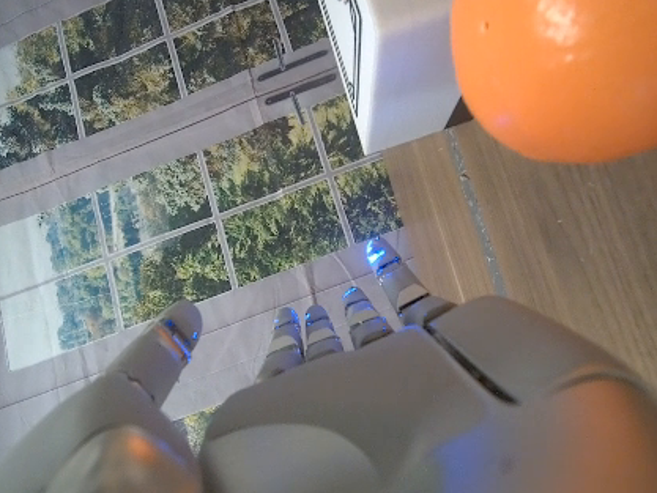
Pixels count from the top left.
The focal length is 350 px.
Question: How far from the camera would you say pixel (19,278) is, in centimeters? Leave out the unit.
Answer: 56.1

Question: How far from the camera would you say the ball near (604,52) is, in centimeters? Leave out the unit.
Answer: 7.6

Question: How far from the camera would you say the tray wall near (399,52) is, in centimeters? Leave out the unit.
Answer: 16.2

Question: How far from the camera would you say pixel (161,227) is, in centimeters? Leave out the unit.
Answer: 56.8

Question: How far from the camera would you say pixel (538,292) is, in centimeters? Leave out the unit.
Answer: 23.1

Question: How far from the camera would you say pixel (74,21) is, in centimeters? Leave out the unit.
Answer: 65.4

